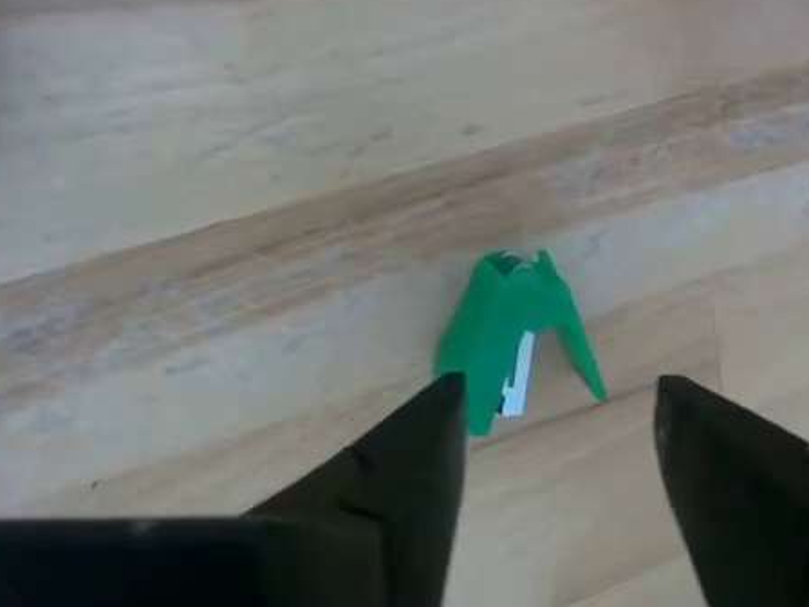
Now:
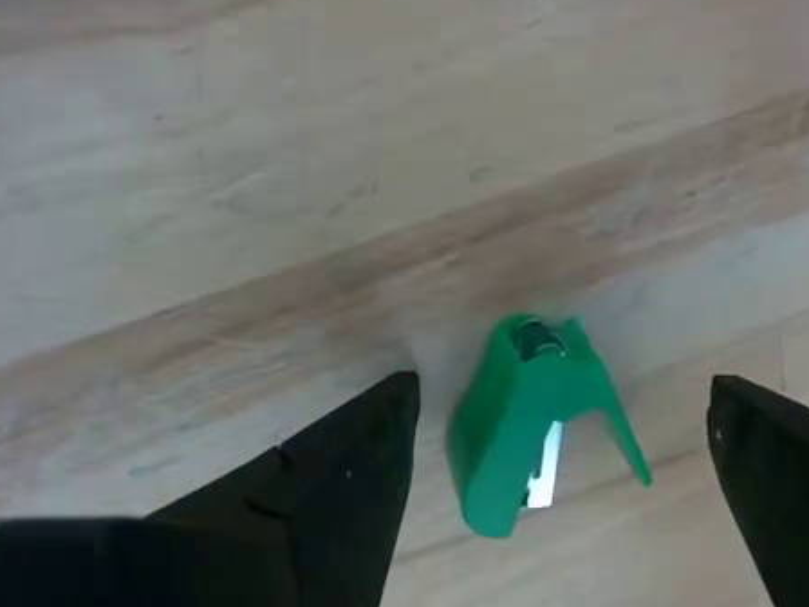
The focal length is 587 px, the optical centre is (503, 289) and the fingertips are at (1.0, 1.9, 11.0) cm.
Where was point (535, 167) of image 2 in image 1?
[514, 129]
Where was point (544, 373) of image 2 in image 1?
[519, 286]
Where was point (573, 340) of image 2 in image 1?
[542, 269]
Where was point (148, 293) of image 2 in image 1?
[203, 208]
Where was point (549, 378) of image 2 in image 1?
[524, 292]
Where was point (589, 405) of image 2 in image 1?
[557, 322]
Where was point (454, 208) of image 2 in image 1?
[450, 158]
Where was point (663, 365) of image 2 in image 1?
[617, 306]
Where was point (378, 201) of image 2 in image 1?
[390, 147]
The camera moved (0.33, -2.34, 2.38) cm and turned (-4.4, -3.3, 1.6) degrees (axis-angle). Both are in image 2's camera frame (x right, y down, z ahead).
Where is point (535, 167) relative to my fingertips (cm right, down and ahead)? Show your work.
In image 1: (514, 129)
Lens distortion: small
With the camera's turn undone = (514, 129) rotated by (4.4, 3.3, -1.6) degrees = (543, 78)
Shift in y = 78 - 167 = -89 px
Pixels from centre = 78 - 289 = -211 px
Depth = (focal length * move down - pixels from centre * move ahead) / shift = (587 * (-2.34) - (-211) * 2.38) / (-89) = (-1373.58 - (-502.18)) / (-89) = -871.4 / (-89) = 9.8 cm
Right of the camera = (x - centre x) * depth / focal length = (535 - 503) * 9.8 / 587 = 0.5 cm
Down from the camera = (y - centre y) * depth / focal length = (167 - 289) * 9.8 / 587 = -2.0 cm
From the fingertips = (right, down, depth) - fingertips = (0.5, -2.0, 9.8) - (1.0, 1.9, 11.0) = (-0.5, -3.9, -1.2) cm
Would the fingertips close on that exact spot? no
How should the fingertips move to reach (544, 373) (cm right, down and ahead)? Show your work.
In image 1: (519, 286)
Lens distortion: small
With the camera's turn undone = (519, 286) rotated by (4.4, 3.3, -1.6) degrees = (552, 240)
Shift in y = 240 - 373 = -133 px
Pixels from centre = 240 - 289 = -49 px
Depth = (focal length * move down - pixels from centre * move ahead) / shift = (587 * (-2.34) - (-49) * 2.38) / (-133) = (-1373.58 - (-116.62)) / (-133) = -1256.96 / (-133) = 9.5 cm
Right of the camera = (x - centre x) * depth / focal length = (544 - 503) * 9.5 / 587 = 0.7 cm
Down from the camera = (y - centre y) * depth / focal length = (373 - 289) * 9.5 / 587 = 1.4 cm
From the fingertips = (right, down, depth) - fingertips = (0.7, 1.4, 9.5) - (1.0, 1.9, 11.0) = (-0.3, -0.5, -1.5) cm
Would the fingertips close on that exact spot? maybe
